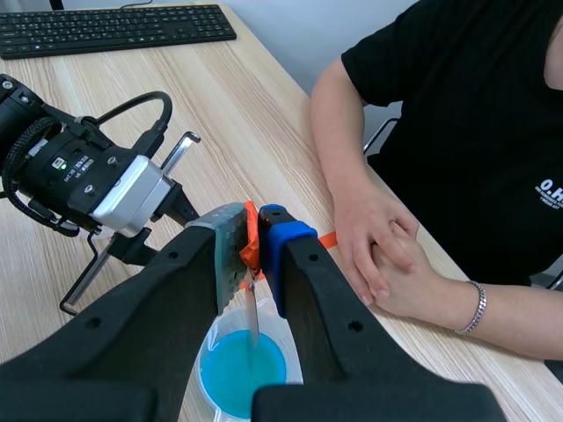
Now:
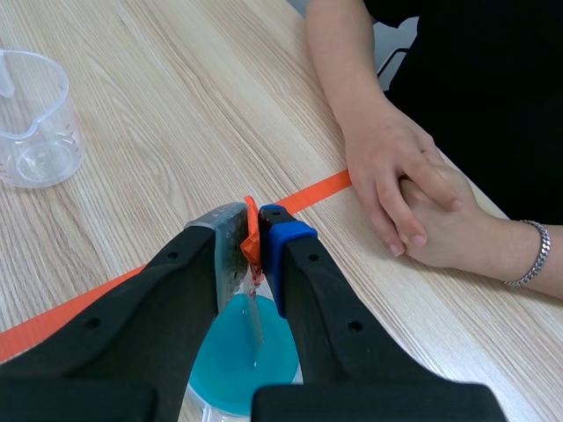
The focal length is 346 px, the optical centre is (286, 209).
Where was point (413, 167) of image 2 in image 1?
[380, 237]
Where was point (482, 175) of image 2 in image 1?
[451, 237]
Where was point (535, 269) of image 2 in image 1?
[474, 321]
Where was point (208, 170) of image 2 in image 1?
hidden
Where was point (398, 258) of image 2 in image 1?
[370, 306]
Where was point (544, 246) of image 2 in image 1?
[481, 303]
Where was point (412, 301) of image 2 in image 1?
hidden
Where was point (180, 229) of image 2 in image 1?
hidden
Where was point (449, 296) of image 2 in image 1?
[409, 340]
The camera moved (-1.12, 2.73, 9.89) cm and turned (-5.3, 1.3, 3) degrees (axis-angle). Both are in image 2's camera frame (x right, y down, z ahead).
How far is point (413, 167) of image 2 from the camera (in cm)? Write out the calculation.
Same point in image 1: (380, 237)
Lens distortion: small
Without the rotation = (380, 237) rotated by (5.3, -1.3, -3) degrees = (372, 200)
Parallax in x = 372 - 413 = -41 px
Pixels from centre = 372 - 286 = 86 px
Depth = (focal length · move right - pixels from centre · move ahead) / parallax = (346 · (-1.12) - 86 · 9.89) / (-41) = (-387.52 - 850.54) / (-41) = -1238.06 / (-41) = 30.2 cm
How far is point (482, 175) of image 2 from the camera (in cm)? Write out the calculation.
Same point in image 1: (451, 237)
Lens distortion: small
Without the rotation = (451, 237) rotated by (5.3, -1.3, -3) degrees = (442, 196)
Parallax in x = 442 - 482 = -40 px
Pixels from centre = 442 - 286 = 156 px
Depth = (focal length · move right - pixels from centre · move ahead) / parallax = (346 · (-1.12) - 156 · 9.89) / (-40) = (-387.52 - 1542.84) / (-40) = -1930.36 / (-40) = 48.3 cm
